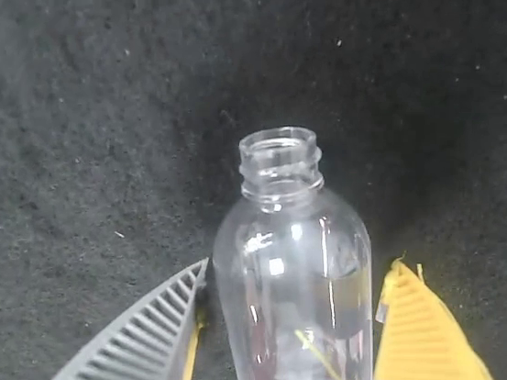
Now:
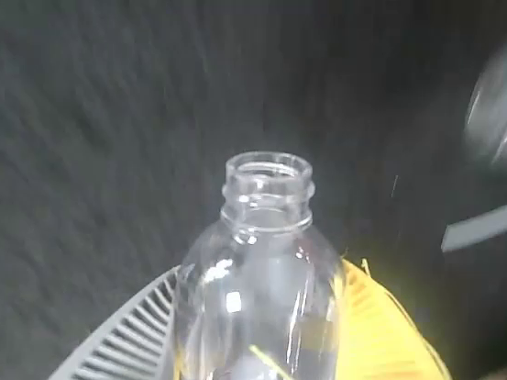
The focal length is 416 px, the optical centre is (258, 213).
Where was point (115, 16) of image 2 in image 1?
out of view
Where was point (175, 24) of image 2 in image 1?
out of view
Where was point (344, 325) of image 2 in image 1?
moved
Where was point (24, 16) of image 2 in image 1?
out of view
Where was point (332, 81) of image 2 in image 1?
out of view
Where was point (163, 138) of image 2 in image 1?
out of view
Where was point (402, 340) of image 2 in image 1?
on the gripper
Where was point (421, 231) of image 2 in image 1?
out of view
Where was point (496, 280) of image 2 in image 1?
out of view
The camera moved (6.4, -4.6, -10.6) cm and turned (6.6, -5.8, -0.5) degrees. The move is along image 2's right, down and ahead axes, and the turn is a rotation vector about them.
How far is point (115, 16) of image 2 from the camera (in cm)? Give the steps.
Match in image 1: out of view, so can't triangulate
Depth by eye ≈ 18.3 cm
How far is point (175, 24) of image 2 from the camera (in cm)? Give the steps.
Match in image 1: out of view, so can't triangulate
Depth by eye ≈ 18.2 cm
